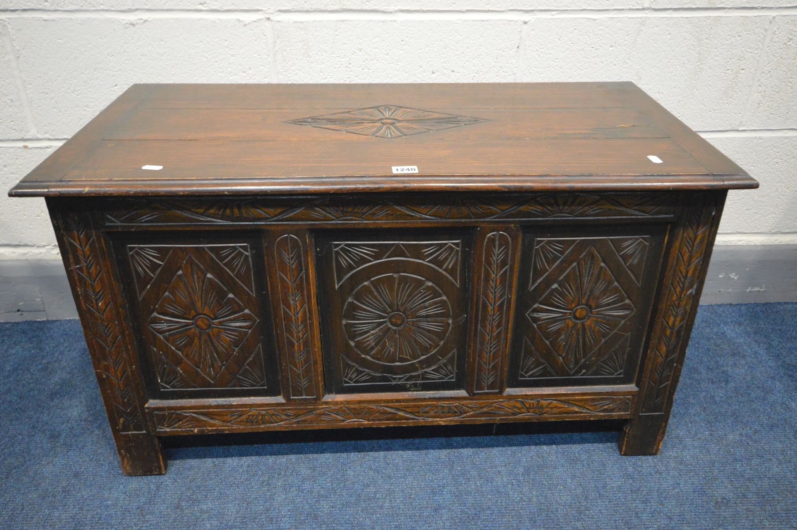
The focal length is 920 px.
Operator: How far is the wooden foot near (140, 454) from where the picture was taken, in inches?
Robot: 60.8 inches.
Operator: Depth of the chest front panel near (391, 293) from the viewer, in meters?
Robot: 1.432 meters.
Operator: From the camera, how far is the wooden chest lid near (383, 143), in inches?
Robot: 56.2 inches.
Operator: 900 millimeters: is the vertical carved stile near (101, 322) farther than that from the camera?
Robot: Yes.
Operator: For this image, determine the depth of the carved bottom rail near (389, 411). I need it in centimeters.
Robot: 153.4 centimeters.
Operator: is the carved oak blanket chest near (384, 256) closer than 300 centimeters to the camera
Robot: Yes.
